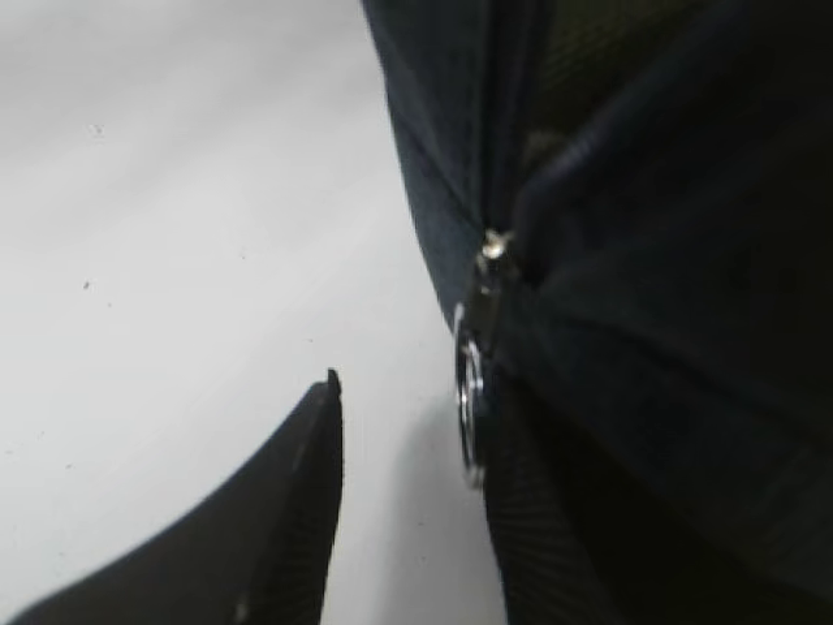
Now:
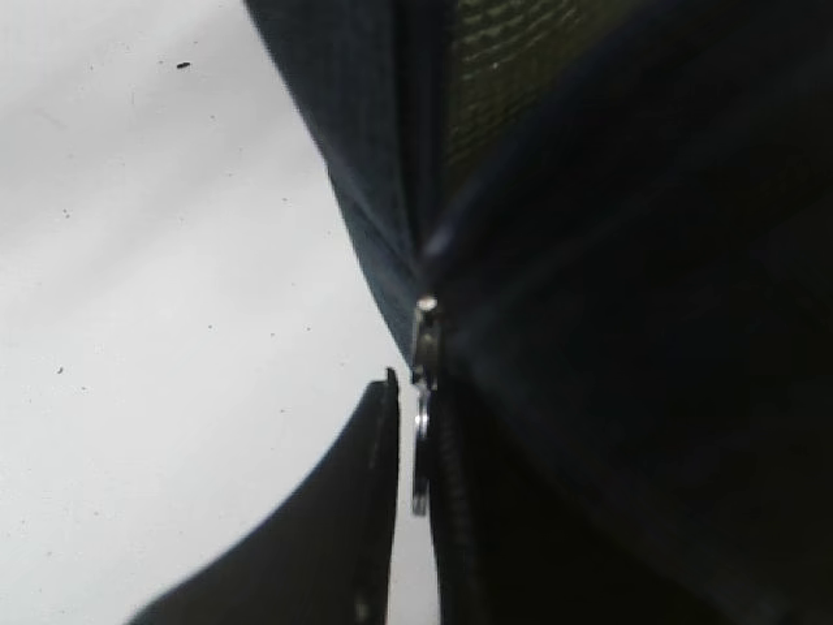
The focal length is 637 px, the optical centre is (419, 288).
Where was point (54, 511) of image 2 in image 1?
[67, 429]
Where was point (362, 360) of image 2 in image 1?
[389, 309]
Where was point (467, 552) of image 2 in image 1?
on the gripper
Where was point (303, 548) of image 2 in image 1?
on the gripper
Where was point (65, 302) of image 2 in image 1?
[90, 223]
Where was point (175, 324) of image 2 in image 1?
[200, 255]
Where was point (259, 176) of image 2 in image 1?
[295, 112]
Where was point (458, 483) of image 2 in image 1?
on the gripper
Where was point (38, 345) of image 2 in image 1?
[60, 263]
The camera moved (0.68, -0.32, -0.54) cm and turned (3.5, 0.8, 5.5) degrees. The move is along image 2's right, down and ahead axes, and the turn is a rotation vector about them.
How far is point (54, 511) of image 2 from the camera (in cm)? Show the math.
In image 1: (67, 429)
Lens distortion: small
With the camera's turn undone = (67, 429) rotated by (-3.5, -0.8, -5.5) degrees = (67, 506)
Disparity in x = 67 - 54 = 13 px
Pixels from centre = 67 - 419 = -352 px
Depth = (focal length * move right - pixels from centre * move ahead) / disparity = (637 * 0.68 - (-352) * (-0.54)) / 13 = (433.16 - 190.08) / 13 = 243.08 / 13 = 18.7 cm
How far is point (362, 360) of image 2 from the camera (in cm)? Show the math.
In image 1: (389, 309)
Lens distortion: small
With the camera's turn undone = (389, 309) rotated by (-3.5, -0.8, -5.5) degrees = (384, 351)
Disparity in x = 384 - 362 = 22 px
Pixels from centre = 384 - 419 = -35 px
Depth = (focal length * move right - pixels from centre * move ahead) / disparity = (637 * 0.68 - (-35) * (-0.54)) / 22 = (433.16 - 18.9) / 22 = 414.26 / 22 = 18.8 cm
